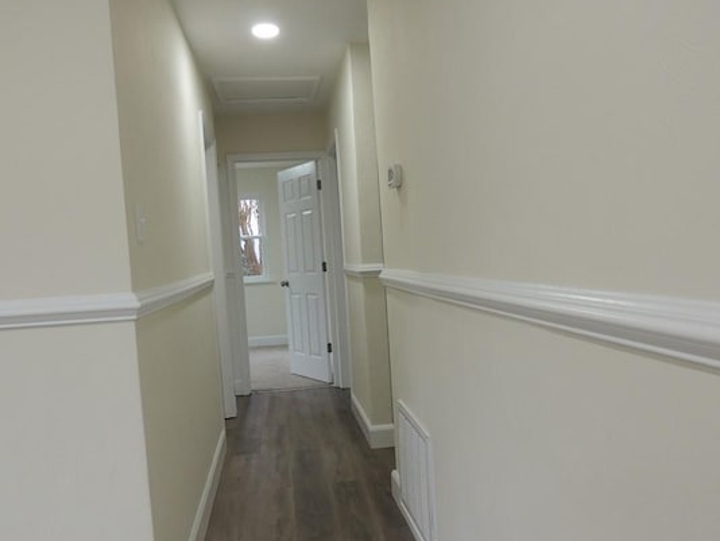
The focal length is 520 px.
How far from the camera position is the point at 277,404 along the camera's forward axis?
13.6ft

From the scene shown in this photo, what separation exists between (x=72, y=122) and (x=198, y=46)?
5.96 feet

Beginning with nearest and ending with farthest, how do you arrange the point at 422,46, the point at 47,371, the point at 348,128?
the point at 47,371, the point at 422,46, the point at 348,128

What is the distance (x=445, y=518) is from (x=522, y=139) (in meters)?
1.23

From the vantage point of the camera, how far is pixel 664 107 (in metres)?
0.68

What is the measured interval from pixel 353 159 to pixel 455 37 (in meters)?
1.86

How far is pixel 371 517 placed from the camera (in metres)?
2.27

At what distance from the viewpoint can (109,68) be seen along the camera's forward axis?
1376 millimetres

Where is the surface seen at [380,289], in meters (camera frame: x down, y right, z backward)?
(0.12, 0.13, -3.19)

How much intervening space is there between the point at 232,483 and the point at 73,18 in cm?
223

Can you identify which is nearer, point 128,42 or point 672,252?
point 672,252

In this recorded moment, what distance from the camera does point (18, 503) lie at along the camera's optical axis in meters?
1.36

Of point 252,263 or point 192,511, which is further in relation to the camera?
point 252,263

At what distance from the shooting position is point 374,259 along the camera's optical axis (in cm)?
315

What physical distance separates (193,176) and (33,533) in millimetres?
1803

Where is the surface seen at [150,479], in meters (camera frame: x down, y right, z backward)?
(0.58, -0.59, -1.42)

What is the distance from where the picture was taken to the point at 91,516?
1.39 meters

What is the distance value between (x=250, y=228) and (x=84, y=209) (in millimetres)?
5611

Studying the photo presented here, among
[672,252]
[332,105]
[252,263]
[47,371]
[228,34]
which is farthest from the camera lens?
[252,263]

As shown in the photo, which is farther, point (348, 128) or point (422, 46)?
point (348, 128)

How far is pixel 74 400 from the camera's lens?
54.1 inches

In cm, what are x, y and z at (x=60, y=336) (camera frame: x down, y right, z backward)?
(18, -80, -137)

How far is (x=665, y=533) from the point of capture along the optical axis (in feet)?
2.36
